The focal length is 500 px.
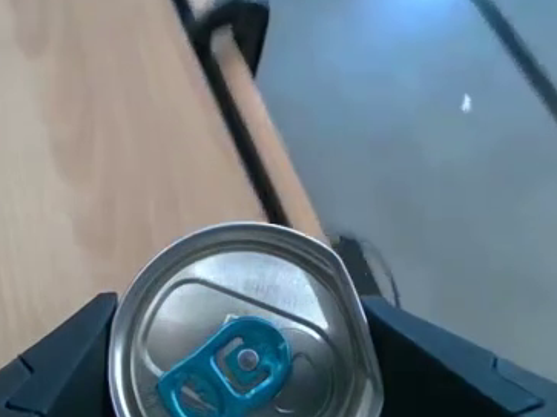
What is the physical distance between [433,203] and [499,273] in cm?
24.5

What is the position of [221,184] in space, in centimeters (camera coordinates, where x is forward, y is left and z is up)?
(28.8, 3.4, 1.4)

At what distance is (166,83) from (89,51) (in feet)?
0.180

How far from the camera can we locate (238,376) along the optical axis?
86mm

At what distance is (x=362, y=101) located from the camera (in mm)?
1530

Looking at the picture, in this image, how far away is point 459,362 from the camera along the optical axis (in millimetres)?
77

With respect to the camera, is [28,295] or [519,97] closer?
[28,295]

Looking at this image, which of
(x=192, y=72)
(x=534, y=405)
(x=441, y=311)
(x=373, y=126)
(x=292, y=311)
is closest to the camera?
(x=534, y=405)

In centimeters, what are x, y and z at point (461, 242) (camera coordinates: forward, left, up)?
(140.0, -47.5, -9.3)

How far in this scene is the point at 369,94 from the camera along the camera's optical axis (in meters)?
1.545

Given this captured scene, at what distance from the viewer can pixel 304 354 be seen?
89 millimetres

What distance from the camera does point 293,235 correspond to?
0.317 ft

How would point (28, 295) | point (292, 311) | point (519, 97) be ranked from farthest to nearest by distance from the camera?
point (519, 97), point (28, 295), point (292, 311)

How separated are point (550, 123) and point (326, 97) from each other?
686 mm

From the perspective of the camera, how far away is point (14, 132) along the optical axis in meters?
0.273

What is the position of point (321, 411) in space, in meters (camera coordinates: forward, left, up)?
(0.087, -0.007, -0.035)

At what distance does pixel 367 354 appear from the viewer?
0.308 ft

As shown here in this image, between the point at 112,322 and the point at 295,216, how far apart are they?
0.235 m

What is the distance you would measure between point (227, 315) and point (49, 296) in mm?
188

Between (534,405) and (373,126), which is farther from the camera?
(373,126)

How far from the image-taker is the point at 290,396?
8.7cm

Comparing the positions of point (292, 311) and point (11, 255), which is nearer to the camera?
point (292, 311)

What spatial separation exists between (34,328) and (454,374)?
22.0 centimetres
